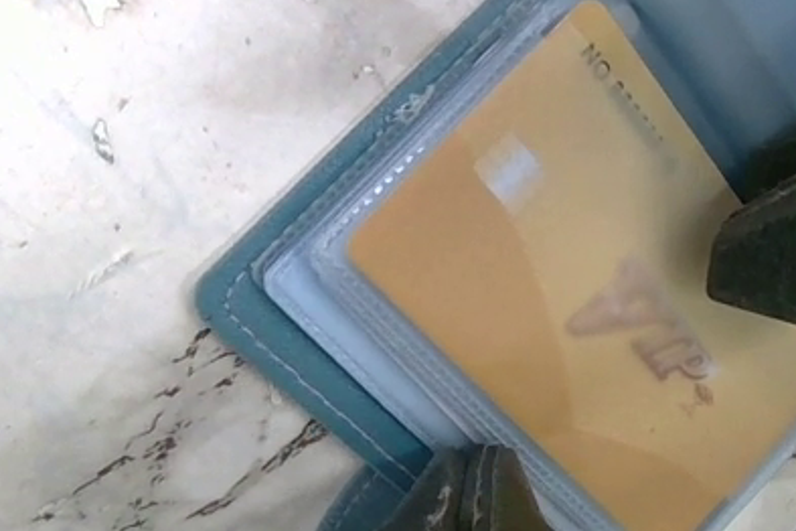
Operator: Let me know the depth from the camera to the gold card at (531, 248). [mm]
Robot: 139mm.
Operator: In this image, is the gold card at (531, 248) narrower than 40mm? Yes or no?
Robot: No.
